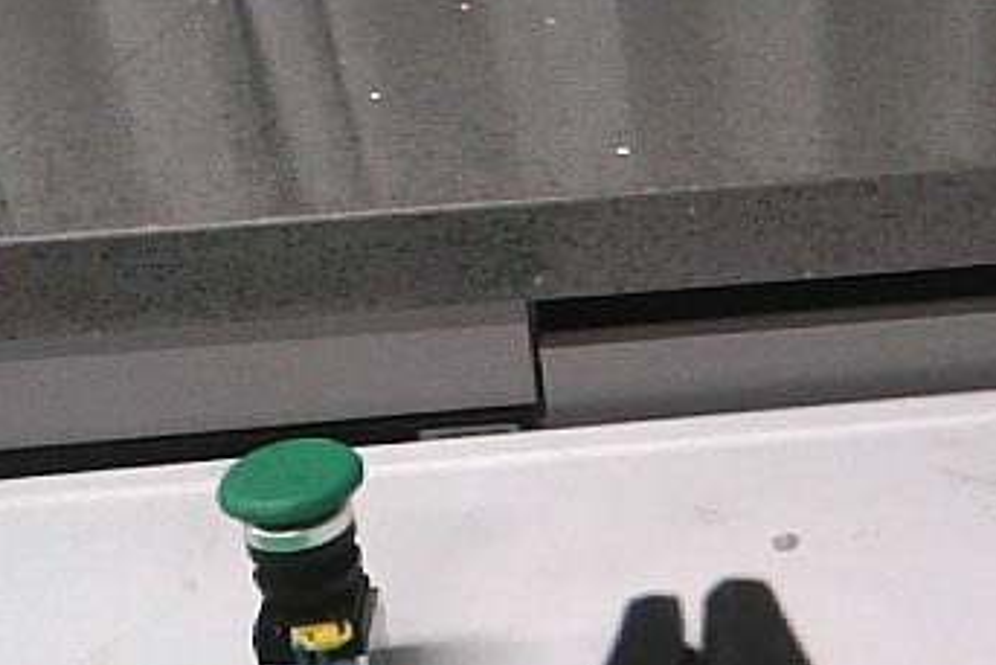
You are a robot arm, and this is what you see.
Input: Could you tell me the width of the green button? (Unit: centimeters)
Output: 3.7 cm.
